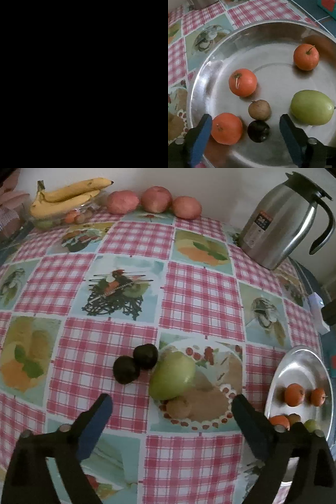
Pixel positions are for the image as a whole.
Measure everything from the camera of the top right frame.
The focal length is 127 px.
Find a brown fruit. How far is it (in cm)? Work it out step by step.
Position in the image: (259, 109)
Edge pixels: (248, 108), (271, 111)
Size in the image = √((271 - 248)² + (111 - 108)²) = 23 px
True size ≈ 2.7 cm
Depth = focal length · true size / size in the image = 127 · 2.7 / 23 = 14.9 cm
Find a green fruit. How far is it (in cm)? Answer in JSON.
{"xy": [312, 107], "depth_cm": 11.2}
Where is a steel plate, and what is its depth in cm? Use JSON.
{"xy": [286, 24], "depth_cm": 16.7}
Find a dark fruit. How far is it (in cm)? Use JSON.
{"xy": [258, 131], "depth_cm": 13.2}
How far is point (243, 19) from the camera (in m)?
0.238
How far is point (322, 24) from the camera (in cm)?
18.7
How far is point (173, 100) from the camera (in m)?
0.209
